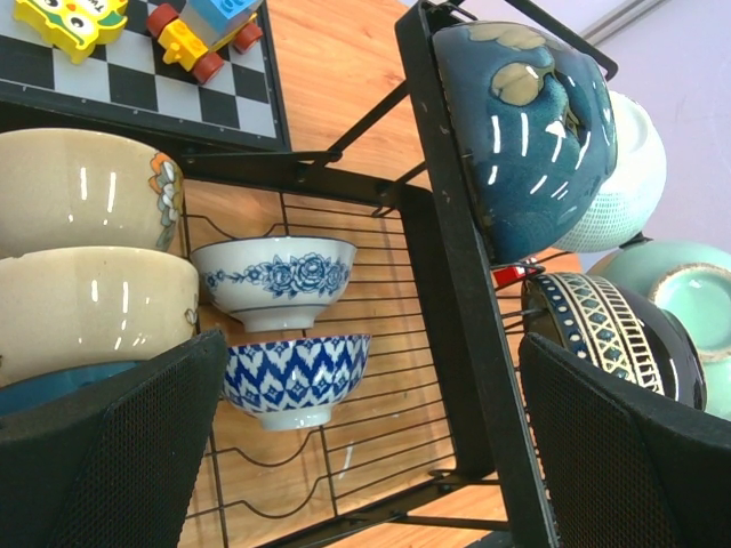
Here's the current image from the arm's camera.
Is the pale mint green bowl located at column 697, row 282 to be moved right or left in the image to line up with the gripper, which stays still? left
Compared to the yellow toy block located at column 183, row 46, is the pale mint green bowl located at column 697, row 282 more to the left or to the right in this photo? right
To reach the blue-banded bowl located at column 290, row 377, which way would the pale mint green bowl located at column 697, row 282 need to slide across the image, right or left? left
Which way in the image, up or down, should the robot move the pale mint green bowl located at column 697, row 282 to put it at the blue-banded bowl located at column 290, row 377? down
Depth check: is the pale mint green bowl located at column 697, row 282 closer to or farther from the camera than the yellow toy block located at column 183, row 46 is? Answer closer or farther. closer
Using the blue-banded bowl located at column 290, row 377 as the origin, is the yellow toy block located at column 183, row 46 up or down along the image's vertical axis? up
